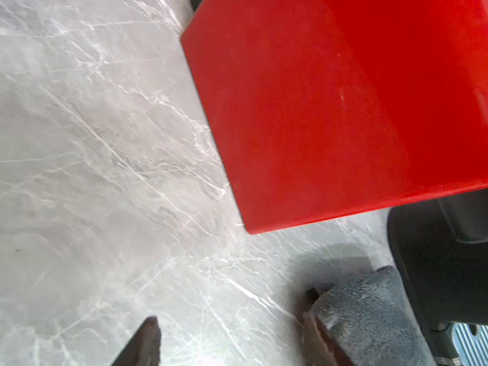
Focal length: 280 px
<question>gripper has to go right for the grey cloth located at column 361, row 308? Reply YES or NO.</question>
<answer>YES</answer>
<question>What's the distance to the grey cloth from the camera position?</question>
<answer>22.1 cm</answer>
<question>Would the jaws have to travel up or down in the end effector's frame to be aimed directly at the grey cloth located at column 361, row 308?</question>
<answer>down</answer>
